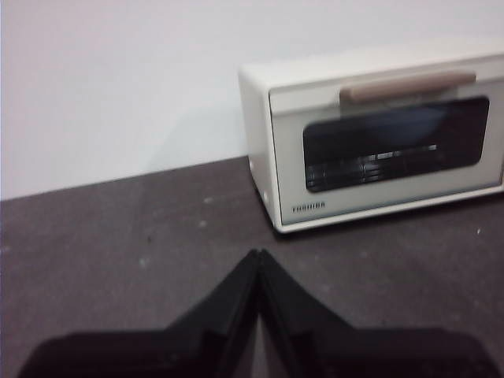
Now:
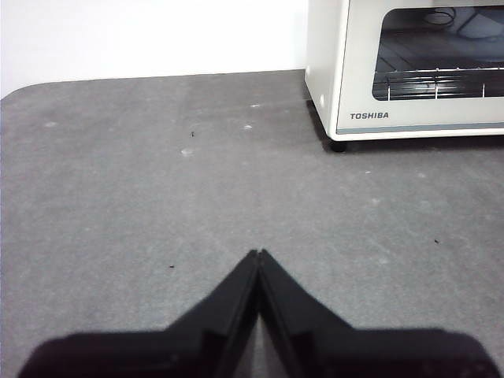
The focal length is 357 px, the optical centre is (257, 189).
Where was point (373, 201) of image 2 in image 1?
[325, 287]
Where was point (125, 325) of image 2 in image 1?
out of view
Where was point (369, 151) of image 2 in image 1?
[316, 235]
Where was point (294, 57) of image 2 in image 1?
[237, 146]
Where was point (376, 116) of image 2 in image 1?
[314, 206]
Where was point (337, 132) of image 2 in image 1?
[283, 224]
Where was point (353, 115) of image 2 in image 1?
[295, 208]
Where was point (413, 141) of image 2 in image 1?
[352, 219]
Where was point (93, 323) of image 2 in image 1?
out of view
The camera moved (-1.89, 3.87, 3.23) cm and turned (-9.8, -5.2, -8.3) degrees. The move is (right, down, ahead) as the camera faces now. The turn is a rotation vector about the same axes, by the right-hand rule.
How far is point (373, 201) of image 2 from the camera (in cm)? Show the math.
Same point in image 1: (325, 287)
Lens distortion: small
Corrected for the turn = (325, 287) rotated by (9.8, 5.2, 8.3) degrees = (346, 236)
Shift in y = 236 - 201 = 35 px
Pixels from centre = 236 - 189 = 47 px
Depth = (focal length * move down - pixels from centre * move ahead) / shift = (357 * 3.87 - 47 * 3.23) / 35 = (1381.59 - 151.81) / 35 = 1229.78 / 35 = 35.1 cm
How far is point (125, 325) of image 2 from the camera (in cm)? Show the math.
Same point in image 1: out of view, so can't triangulate
Depth by eye ≈ 23.9 cm
